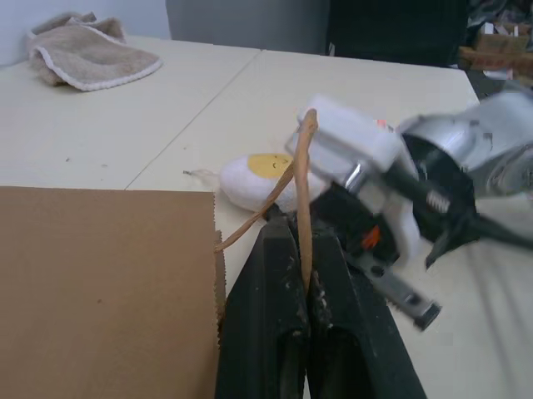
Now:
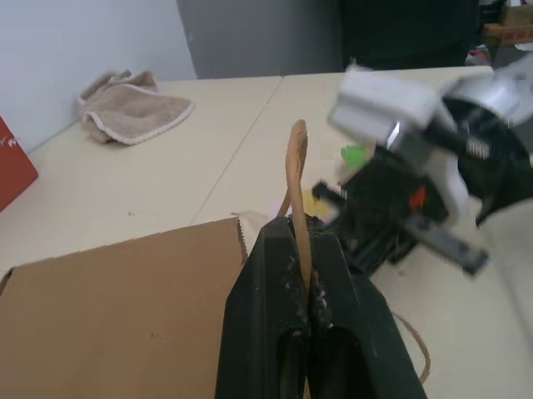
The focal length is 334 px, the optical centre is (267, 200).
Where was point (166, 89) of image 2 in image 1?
[135, 43]
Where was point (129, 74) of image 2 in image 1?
[93, 19]
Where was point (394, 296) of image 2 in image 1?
hidden
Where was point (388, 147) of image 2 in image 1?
moved
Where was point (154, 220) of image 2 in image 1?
[96, 170]
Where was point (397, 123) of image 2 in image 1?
moved
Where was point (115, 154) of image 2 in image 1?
[64, 98]
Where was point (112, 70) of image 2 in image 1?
[74, 11]
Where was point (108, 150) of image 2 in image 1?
[57, 93]
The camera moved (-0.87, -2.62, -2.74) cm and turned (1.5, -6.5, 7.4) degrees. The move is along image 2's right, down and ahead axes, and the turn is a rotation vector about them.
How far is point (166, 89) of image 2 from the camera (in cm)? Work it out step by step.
In image 1: (135, 43)
Lens distortion: small
Corrected for the turn = (135, 43) rotated by (-1.5, 6.5, -7.4) degrees = (161, 74)
Disparity in y = 74 - 89 = -15 px
Pixels from centre = 74 - 200 = -126 px
Depth = (focal length × move down - pixels from centre × move ahead) / disparity = (334 × (-2.62) - (-126) × (-2.74)) / (-15) = (-875.08 - 345.24) / (-15) = -1220.32 / (-15) = 81.4 cm
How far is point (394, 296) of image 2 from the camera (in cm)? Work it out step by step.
In image 1: hidden, so can't triangulate
Depth by eye ≈ 27.5 cm
